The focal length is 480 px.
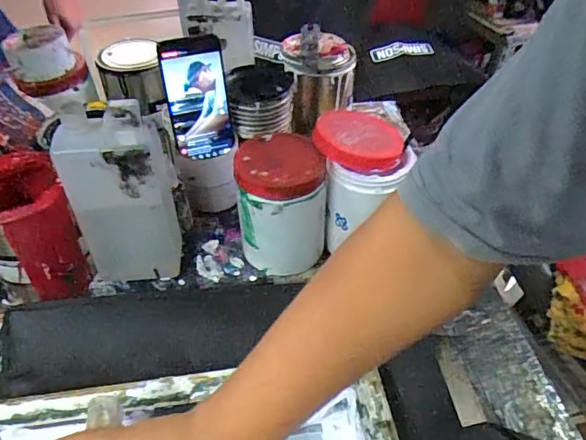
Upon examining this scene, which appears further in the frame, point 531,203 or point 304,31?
point 304,31

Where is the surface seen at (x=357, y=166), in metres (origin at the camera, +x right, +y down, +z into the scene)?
(0.070, -0.058, 0.521)

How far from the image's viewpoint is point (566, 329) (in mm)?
771

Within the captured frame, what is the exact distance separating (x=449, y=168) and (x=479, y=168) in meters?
0.023

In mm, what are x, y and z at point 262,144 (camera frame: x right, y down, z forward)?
(-35, -86, 537)

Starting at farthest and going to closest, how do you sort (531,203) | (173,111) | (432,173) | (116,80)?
(116,80) → (173,111) → (432,173) → (531,203)

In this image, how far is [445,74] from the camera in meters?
2.166

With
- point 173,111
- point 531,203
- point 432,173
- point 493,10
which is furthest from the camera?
point 493,10

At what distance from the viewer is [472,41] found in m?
2.060

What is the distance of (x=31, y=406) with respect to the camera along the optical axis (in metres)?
0.441

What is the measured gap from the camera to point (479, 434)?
0.453 meters

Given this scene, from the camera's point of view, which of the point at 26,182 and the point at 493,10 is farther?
the point at 493,10

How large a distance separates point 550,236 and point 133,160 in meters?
0.353

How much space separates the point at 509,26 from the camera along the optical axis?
1.975 metres

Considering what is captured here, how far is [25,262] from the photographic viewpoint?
1.621ft

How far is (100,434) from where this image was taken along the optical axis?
33.6cm

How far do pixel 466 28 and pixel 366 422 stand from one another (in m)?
2.008

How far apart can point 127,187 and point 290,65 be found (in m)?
0.335

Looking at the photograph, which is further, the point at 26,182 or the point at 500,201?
the point at 26,182

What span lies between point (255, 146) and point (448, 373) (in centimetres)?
31.9

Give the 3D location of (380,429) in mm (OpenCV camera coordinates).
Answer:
(76, 183, 429)

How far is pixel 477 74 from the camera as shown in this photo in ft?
6.963

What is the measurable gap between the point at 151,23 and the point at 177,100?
1927 mm
